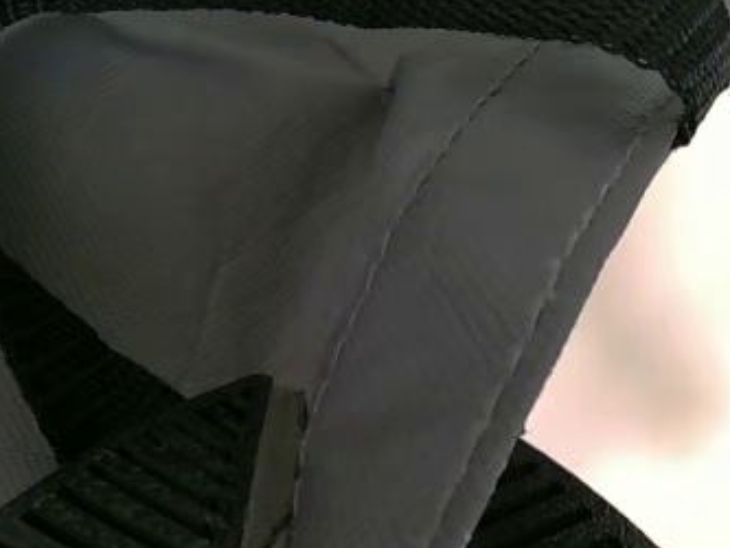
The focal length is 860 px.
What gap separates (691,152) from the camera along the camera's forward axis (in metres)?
0.444

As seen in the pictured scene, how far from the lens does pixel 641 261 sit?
410 millimetres

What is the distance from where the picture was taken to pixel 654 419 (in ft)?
1.271

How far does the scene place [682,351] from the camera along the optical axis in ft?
1.330

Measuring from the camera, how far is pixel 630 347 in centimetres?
39.4

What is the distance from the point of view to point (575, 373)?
0.378m

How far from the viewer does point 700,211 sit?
435 mm

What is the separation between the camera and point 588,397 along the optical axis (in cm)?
37.7
